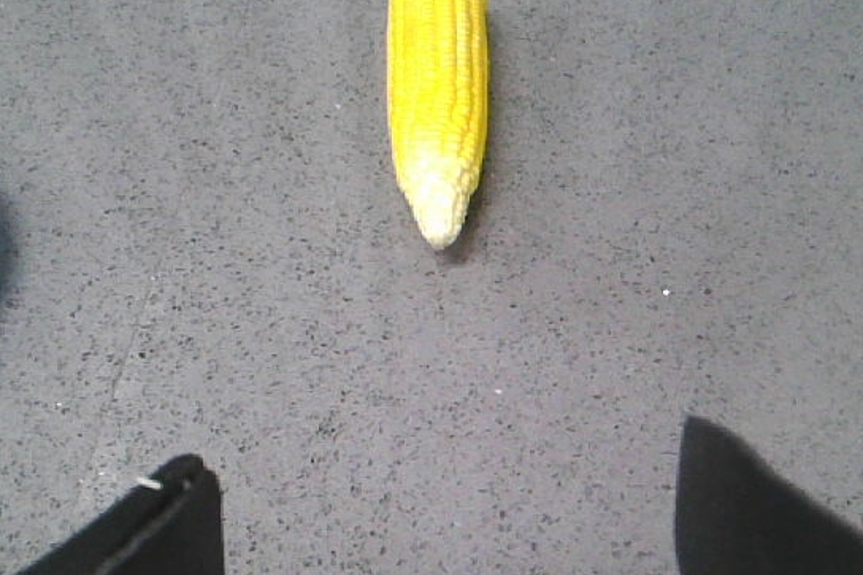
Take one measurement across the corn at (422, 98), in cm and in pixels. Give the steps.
Physical size ≈ 4.5 cm
Edges: (387, 98), (486, 98)
Apparent size = 486 − 387 = 99 px
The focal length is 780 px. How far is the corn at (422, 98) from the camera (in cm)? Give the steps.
Distance from the camera = focal length × physical size ÷ apparent size = 780 × 4.5 ÷ 99 = 35.5 cm
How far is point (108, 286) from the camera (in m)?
0.335
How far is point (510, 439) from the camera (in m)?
0.291
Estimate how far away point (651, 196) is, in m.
0.367
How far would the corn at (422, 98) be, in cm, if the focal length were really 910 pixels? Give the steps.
Distance from the camera = focal length × physical size ÷ apparent size = 910 × 4.5 ÷ 99 = 41.4 cm
